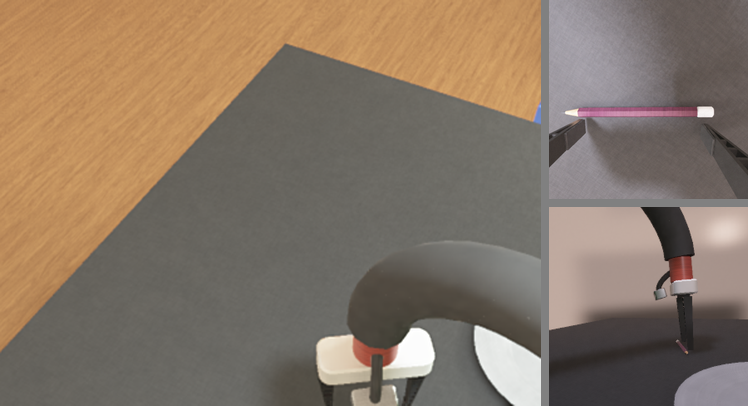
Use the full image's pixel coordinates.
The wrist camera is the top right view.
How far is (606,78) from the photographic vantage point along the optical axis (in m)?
0.126

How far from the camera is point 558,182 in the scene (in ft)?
0.517

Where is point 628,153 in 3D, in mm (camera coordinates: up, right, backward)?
(-50, -19, -141)

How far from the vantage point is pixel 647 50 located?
0.118m

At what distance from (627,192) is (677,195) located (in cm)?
4.9

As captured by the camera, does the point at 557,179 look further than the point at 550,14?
Yes

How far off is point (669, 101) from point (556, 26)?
0.106m

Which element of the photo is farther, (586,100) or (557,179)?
(557,179)

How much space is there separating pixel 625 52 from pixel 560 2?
0.195ft

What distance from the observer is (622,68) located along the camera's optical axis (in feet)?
0.403

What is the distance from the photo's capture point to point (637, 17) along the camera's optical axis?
11.2 cm

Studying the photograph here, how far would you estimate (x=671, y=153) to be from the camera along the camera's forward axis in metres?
0.137

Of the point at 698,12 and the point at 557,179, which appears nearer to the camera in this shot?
the point at 698,12

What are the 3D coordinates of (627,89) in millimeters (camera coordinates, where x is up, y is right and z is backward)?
(8, -17, -127)

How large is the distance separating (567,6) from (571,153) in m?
0.126

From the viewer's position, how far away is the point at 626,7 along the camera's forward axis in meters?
0.112

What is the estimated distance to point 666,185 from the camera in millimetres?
146
